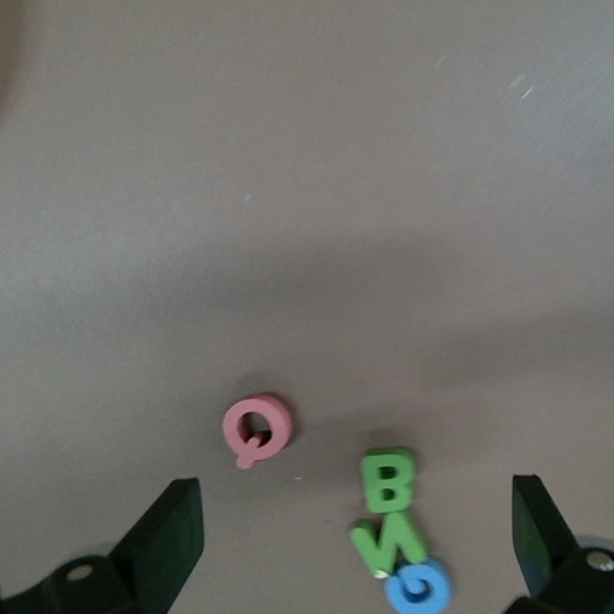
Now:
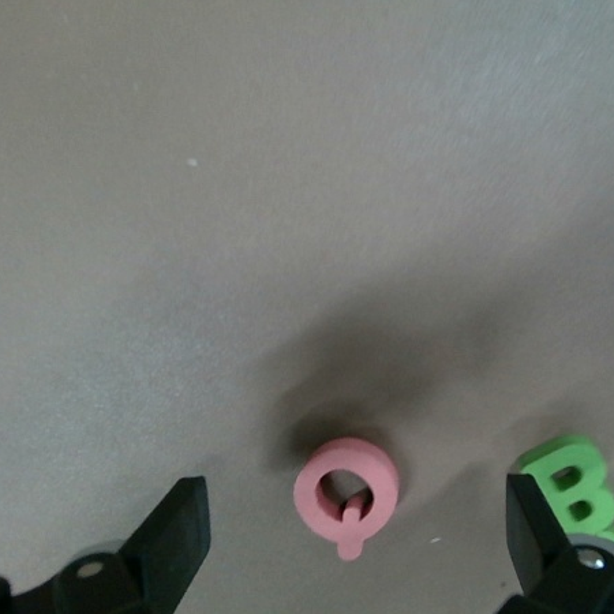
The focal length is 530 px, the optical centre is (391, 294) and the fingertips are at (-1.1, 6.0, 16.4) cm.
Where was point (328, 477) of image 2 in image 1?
[249, 415]
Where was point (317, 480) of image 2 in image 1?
[241, 414]
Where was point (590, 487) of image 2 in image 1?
[399, 483]
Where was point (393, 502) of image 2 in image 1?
[282, 444]
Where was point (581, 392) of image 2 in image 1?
[418, 426]
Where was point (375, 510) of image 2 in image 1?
[269, 445]
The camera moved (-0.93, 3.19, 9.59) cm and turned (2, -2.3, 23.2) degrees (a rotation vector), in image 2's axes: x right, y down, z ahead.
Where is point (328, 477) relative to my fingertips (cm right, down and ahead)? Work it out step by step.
Same point in image 1: (249, 415)
Lens distortion: small
With the camera's turn undone = (249, 415) rotated by (-2, 2.3, -23.2) degrees = (332, 475)
Shift in x = 332 - 328 = 4 px, too small to triangulate
Depth by eye ~ 17.8 cm
Right of the camera = (x - centre x) * depth / focal length = (328 - 391) * 17.8 / 530 = -2.1 cm
Down from the camera = (y - centre y) * depth / focal length = (477 - 294) * 17.8 / 530 = 6.1 cm
From the fingertips = (right, down, depth) - fingertips = (-2.1, 6.1, 17.8) - (-1.1, 6.0, 16.4) = (-1.0, 0.1, 1.4) cm
Is that point where the fingertips would close? maybe
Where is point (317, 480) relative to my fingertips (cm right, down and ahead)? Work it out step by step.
Same point in image 1: (241, 414)
Lens distortion: small
With the camera's turn undone = (241, 414) rotated by (-2, 2.3, -23.2) degrees = (325, 477)
Shift in x = 325 - 317 = 8 px, too small to triangulate
Depth by eye ~ 17.0 cm
Right of the camera = (x - centre x) * depth / focal length = (317 - 391) * 17.0 / 530 = -2.4 cm
Down from the camera = (y - centre y) * depth / focal length = (480 - 294) * 17.0 / 530 = 6.0 cm
From the fingertips = (right, down, depth) - fingertips = (-2.4, 6.0, 17.0) - (-1.1, 6.0, 16.4) = (-1.3, 0.0, 0.6) cm
Is that point where the fingertips would close? maybe
